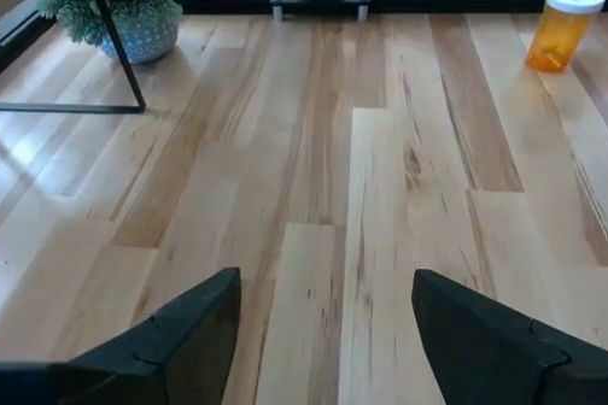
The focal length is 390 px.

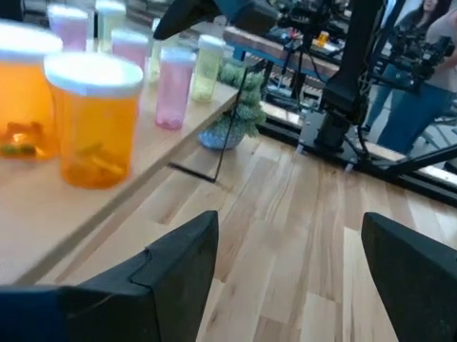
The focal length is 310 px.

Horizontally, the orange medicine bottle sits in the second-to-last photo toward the right.
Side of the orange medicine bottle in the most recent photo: left.
